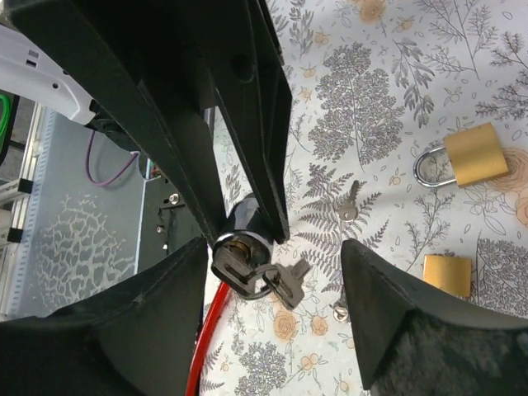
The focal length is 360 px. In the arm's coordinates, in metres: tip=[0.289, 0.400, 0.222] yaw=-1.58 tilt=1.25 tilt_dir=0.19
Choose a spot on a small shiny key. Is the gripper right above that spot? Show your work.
Small shiny key: at (284, 280)
Where the gripper would land: (274, 245)
Offset right in the picture ~ 0.006 m
Offset up in the picture ~ -0.015 m
Picture right, in the arm's axes = (cos(yaw), sin(yaw)) = (cos(-1.58), sin(-1.58)) = (-0.009, -1.000)
Picture up, in the arm's axes = (-sin(yaw), cos(yaw)) = (1.000, -0.009)
Move = offset right * picture right + offset up * picture up = 0.006 * (-0.009, -1.000) + (-0.015) * (1.000, -0.009) = (-0.015, -0.006) m
Goal = tip + move = (0.289, 0.400) + (-0.015, -0.006) = (0.274, 0.394) m
Length of the move = sqrt((-0.015)**2 + (-0.006)**2) = 0.016 m
Lined up (within 0.02 m)? 0.016 < 0.02, so yes
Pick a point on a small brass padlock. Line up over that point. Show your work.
Small brass padlock: at (470, 146)
Where the gripper would land: (274, 245)
Offset right in the picture ~ 0.077 m
Offset up in the picture ~ 0.109 m
Picture right, in the arm's axes = (cos(yaw), sin(yaw)) = (cos(-1.58), sin(-1.58)) = (-0.009, -1.000)
Picture up, in the arm's axes = (-sin(yaw), cos(yaw)) = (1.000, -0.009)
Move = offset right * picture right + offset up * picture up = 0.077 * (-0.009, -1.000) + 0.109 * (1.000, -0.009) = (0.108, -0.078) m
Goal = tip + move = (0.289, 0.400) + (0.108, -0.078) = (0.397, 0.322) m
Length of the move = sqrt(0.108**2 + (-0.078)**2) = 0.133 m
Lined up to begin with (within 0.02 m)? 0.133 >= 0.02, so no
